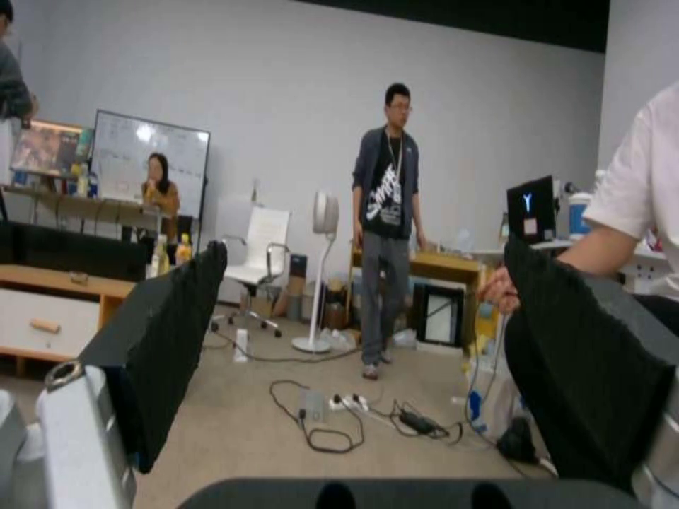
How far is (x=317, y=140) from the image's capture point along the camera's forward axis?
4.499m

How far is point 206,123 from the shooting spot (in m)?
4.433

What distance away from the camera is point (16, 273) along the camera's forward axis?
4.815 ft

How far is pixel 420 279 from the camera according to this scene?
12.803 ft

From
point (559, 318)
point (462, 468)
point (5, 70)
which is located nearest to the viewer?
point (559, 318)

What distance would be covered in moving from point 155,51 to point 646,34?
5.318 metres

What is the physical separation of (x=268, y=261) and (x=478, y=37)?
377.1cm

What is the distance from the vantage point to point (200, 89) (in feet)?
14.587

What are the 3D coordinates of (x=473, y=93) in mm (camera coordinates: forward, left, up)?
(4610, -1770, 1601)

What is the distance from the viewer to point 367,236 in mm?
2473

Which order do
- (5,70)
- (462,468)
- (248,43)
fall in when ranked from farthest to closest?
(248,43) → (5,70) → (462,468)

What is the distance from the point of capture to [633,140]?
82.7 centimetres

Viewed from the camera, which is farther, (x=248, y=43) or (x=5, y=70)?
(x=248, y=43)

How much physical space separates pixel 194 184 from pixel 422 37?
3.298 meters

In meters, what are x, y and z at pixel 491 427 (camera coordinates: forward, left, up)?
(1.693, -0.739, -0.648)

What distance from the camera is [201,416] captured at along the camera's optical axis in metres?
1.505

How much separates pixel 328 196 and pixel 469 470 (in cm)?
179.4

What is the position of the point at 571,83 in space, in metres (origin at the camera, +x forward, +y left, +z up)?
(4.673, -3.125, 1.725)

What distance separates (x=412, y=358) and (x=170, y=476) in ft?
7.405

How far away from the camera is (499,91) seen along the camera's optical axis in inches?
182.14

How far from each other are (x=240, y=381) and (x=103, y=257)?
84.4 cm

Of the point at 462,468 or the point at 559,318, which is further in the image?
the point at 462,468
